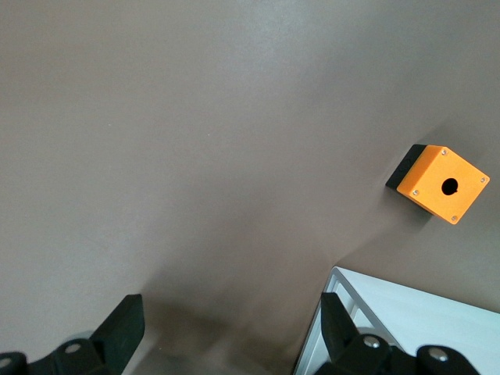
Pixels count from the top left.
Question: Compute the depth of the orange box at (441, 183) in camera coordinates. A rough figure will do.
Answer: 37 cm

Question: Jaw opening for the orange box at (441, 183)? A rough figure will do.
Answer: 9 cm

